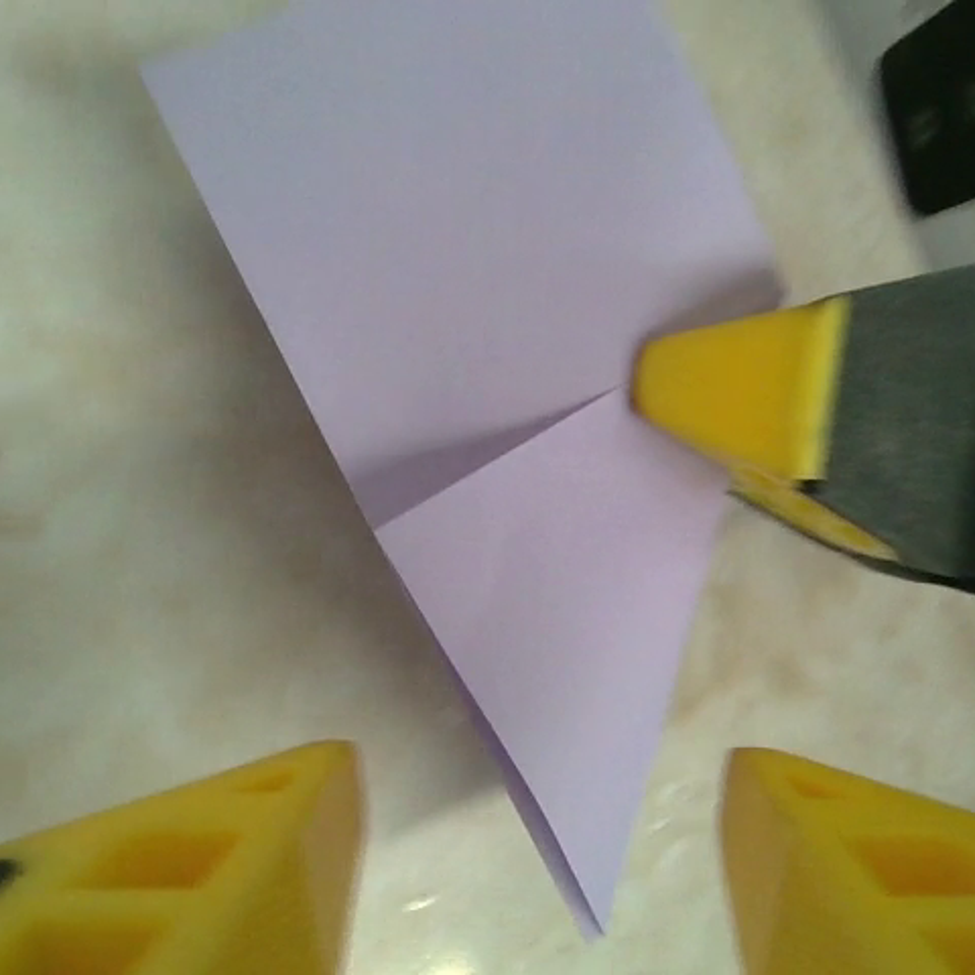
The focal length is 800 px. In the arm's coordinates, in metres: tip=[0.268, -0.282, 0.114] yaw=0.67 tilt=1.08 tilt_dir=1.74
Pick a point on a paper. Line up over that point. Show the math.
Paper: pixel (464, 193)
Going straight down, the gripper lands at: (213, 813)
Offset right in the image ≈ -0.001 m
Offset up in the image ≈ 0.108 m
Image right, in the arm's axes = (cos(yaw), sin(yaw)) = (cos(0.67), sin(0.67)) = (0.784, 0.621)
Image up, in the arm's axes = (-sin(yaw), cos(yaw)) = (-0.621, 0.784)
Move = offset right × image right + offset up × image up = -0.001 × (0.784, 0.621) + 0.108 × (-0.621, 0.784) = (-0.068, 0.084) m
New position = tip + move = (0.268, -0.282) + (-0.068, 0.084) = (0.200, -0.198) m
Length of the move = √((-0.068)² + 0.084²) = 0.108 m
Already lined up (within 0.02 m)? 0.108 ≥ 0.02, so no
